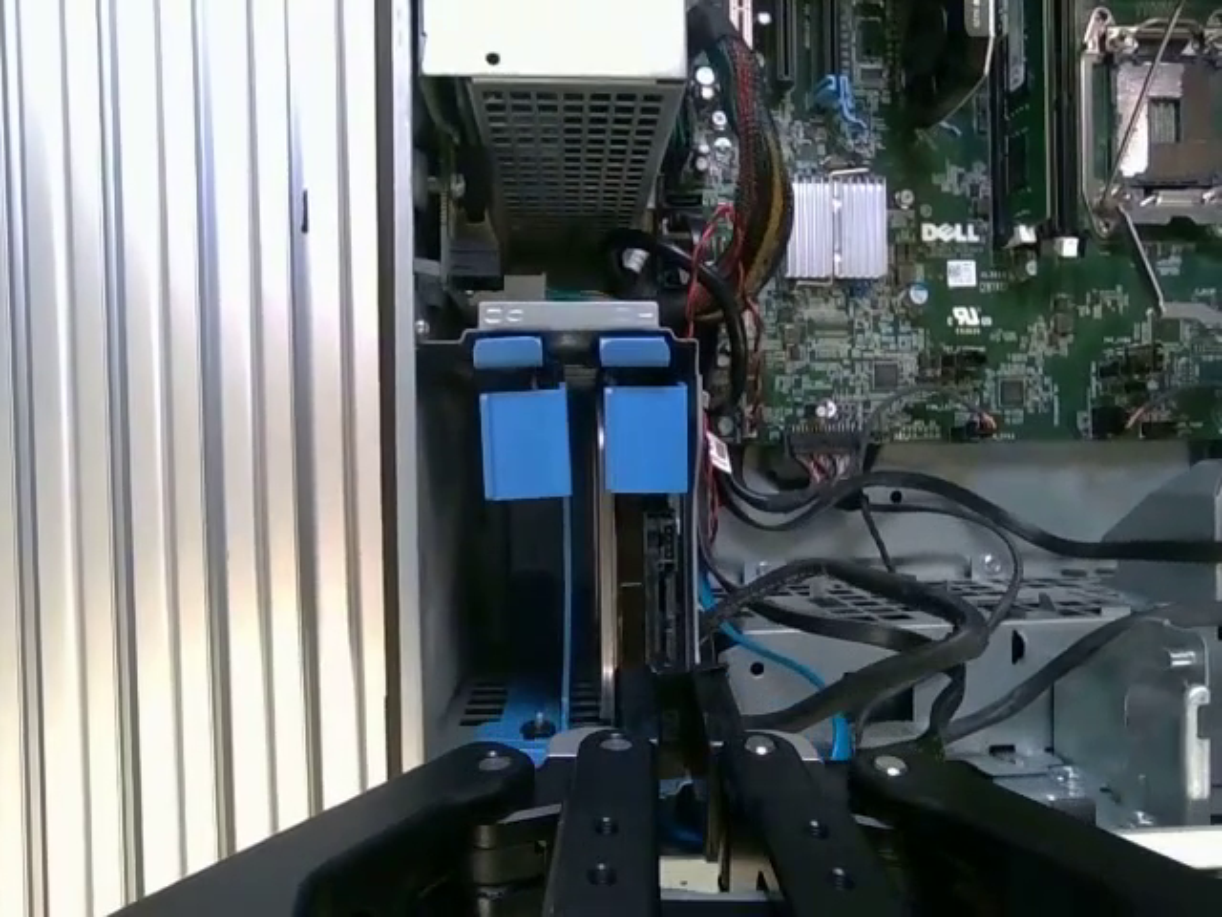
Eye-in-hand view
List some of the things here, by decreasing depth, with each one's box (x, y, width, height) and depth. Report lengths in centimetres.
green motherboard: [735, 0, 487, 441]; 33.2 cm
corrugated metal panel: [0, 0, 386, 917]; 32.2 cm
silver heat sink: [787, 176, 103, 105]; 32.1 cm
blue cable: [813, 75, 27, 34]; 31.5 cm
black cable bundle: [687, 6, 107, 292]; 25.6 cm
black cable bundle: [605, 229, 143, 176]; 25.1 cm
silver heat sink: [470, 80, 214, 165]; 22.1 cm

